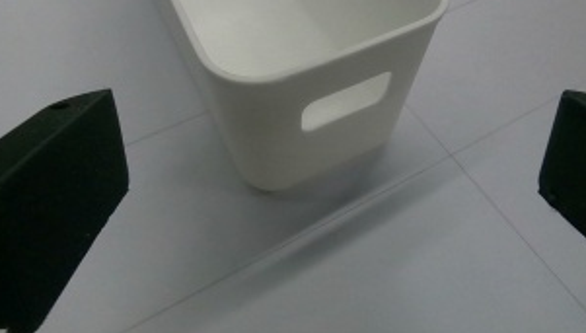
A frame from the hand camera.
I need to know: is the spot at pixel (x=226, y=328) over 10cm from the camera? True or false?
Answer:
True
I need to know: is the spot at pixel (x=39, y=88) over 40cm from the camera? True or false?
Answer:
False
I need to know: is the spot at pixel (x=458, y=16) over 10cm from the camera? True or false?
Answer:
True
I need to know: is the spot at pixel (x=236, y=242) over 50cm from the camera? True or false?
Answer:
False
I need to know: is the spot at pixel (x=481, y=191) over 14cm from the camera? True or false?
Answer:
True
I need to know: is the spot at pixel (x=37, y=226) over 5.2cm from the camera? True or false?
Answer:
True
